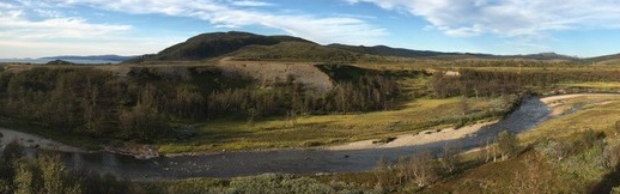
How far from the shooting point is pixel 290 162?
64268 millimetres

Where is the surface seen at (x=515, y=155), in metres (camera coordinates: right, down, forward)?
(19.18, 5.41, 53.19)

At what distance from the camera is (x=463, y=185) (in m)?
43.6

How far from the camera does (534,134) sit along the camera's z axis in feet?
231

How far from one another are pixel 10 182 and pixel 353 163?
3868 centimetres

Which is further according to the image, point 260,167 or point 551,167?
point 260,167

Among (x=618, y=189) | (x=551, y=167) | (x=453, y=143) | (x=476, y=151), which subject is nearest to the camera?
(x=618, y=189)

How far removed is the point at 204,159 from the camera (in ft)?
223

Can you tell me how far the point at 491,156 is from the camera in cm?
5590

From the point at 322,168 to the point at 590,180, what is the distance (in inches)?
1090

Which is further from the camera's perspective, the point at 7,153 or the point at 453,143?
the point at 453,143

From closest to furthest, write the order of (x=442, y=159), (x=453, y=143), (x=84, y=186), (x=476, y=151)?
(x=84, y=186)
(x=442, y=159)
(x=476, y=151)
(x=453, y=143)

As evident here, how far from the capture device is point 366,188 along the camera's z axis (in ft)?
153

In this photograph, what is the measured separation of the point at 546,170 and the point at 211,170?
3412 centimetres

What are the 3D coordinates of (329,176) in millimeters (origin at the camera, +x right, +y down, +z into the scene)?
(1741, 7736, 53085)

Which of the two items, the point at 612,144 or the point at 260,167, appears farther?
the point at 260,167

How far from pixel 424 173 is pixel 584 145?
13850mm

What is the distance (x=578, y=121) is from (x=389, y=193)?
4341 cm

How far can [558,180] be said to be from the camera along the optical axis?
40484mm

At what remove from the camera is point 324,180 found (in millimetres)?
51399

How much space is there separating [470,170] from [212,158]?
3297cm

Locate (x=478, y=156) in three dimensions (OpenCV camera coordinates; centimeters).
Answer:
(1710, 604, 5763)

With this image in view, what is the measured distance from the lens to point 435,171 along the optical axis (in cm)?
4880
